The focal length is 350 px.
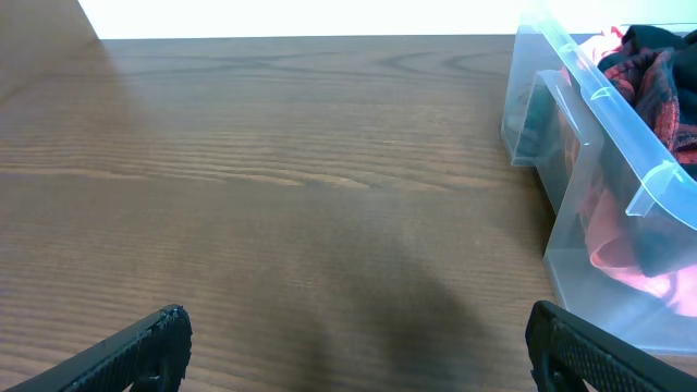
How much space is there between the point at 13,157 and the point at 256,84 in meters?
0.275

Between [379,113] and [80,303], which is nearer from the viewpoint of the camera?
[80,303]

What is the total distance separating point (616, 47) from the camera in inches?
10.23

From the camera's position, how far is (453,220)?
0.944 feet

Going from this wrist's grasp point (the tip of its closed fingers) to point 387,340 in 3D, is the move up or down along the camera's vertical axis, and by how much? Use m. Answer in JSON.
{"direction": "down", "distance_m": 0.057}

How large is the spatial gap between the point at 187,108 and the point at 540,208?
40.0 centimetres

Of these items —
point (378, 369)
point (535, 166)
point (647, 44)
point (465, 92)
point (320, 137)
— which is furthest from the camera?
point (465, 92)

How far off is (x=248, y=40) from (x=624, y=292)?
57.8cm

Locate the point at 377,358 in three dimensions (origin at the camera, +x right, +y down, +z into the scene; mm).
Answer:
(16, 98, 214)

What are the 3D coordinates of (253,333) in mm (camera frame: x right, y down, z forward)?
(-63, 89, 229)

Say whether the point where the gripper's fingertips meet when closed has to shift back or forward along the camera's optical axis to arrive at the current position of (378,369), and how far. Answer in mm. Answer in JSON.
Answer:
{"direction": "forward", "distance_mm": 115}

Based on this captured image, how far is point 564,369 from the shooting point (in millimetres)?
80

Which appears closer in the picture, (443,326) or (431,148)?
(443,326)

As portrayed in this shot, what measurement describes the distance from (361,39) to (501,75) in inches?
8.75

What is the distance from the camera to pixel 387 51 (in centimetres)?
51.5

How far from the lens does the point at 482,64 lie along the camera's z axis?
473 mm

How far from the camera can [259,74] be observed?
0.484m

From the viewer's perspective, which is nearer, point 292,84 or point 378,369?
point 378,369

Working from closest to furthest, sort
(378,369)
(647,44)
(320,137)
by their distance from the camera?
(378,369), (647,44), (320,137)

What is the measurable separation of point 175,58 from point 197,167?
0.926 ft

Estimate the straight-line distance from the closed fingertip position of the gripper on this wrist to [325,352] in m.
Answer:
0.139

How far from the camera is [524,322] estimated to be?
225mm

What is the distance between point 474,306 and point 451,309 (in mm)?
16

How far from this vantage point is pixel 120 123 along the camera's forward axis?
41.3cm

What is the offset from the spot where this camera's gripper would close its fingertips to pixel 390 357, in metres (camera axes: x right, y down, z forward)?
(0.025, 0.064, 0.119)

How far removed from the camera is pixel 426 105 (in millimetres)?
409

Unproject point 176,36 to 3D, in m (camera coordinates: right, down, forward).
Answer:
(-0.295, -0.272, 0.595)
